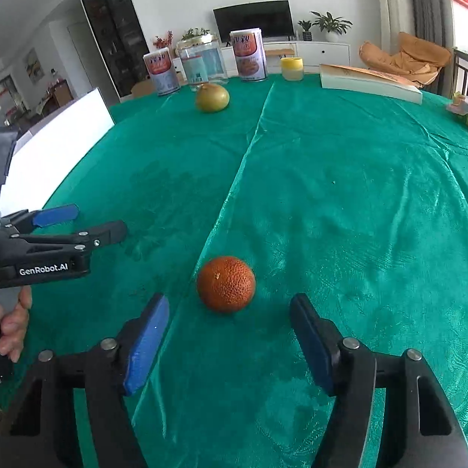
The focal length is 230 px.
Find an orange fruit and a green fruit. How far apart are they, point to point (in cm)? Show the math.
Orange fruit: at (226, 285), depth ≈ 11.4 cm
Green fruit: at (212, 98), depth ≈ 29.3 cm
Difference across the image ≈ 22.9 cm
Depth difference = 29.3 - 11.4 = 17.9 cm
Total distance = sqrt(difference across the image^2 + depth difference^2) = sqrt(22.9^2 + 17.9^2) = 29.1 cm
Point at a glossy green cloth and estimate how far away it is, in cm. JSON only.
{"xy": [356, 205], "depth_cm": 15.8}
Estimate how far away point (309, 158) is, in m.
0.202
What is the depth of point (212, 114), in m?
0.314
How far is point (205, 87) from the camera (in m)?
0.289
